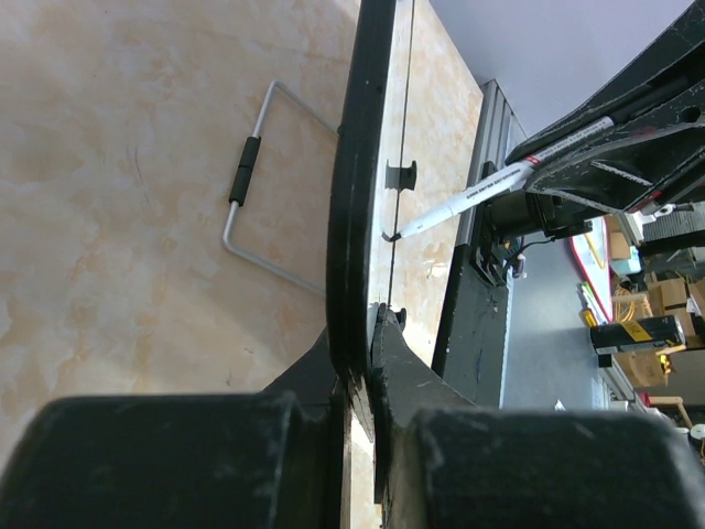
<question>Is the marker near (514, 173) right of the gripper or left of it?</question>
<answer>The lateral correction needed for the marker near (514, 173) is to the right.</answer>
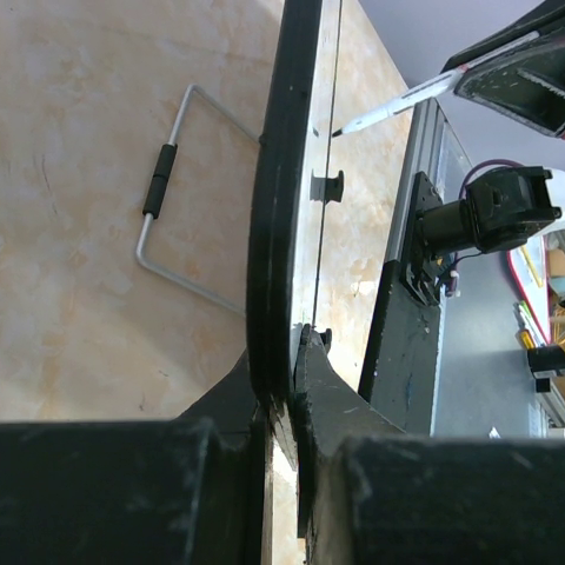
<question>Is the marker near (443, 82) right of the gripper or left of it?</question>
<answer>The lateral correction needed for the marker near (443, 82) is to the right.</answer>
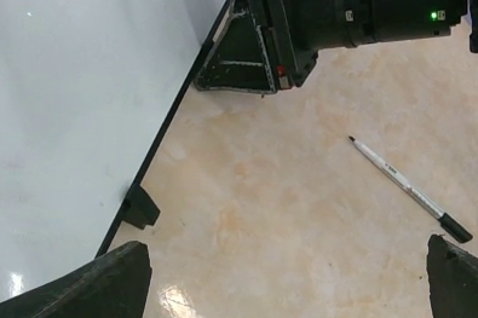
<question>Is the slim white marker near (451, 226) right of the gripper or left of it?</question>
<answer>The lateral correction needed for the slim white marker is to the right.</answer>
